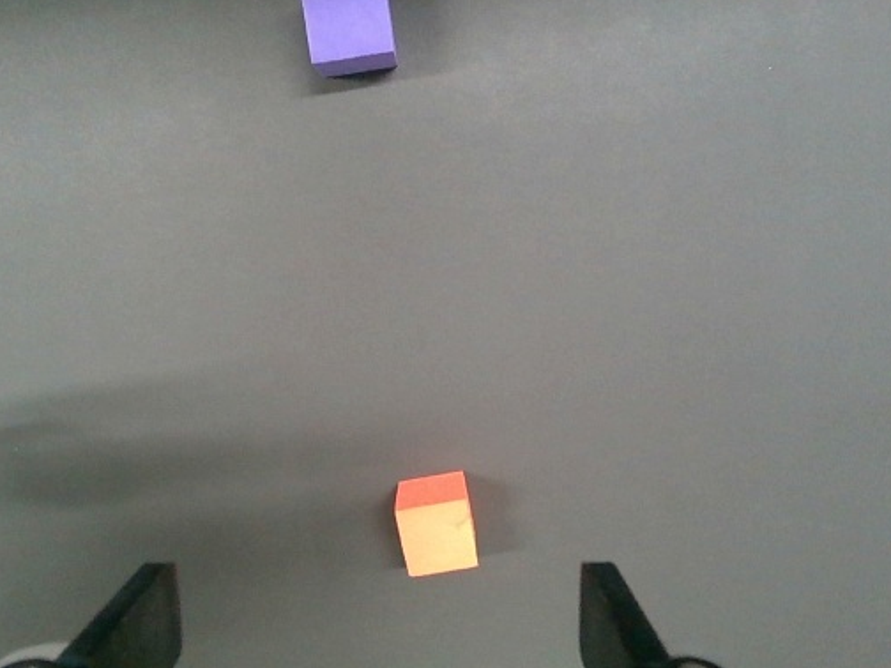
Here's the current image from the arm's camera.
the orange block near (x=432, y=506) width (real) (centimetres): 6.2
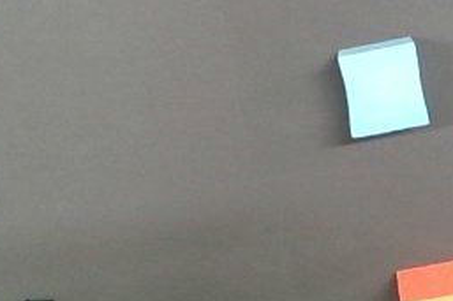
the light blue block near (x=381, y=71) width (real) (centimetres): 5.5
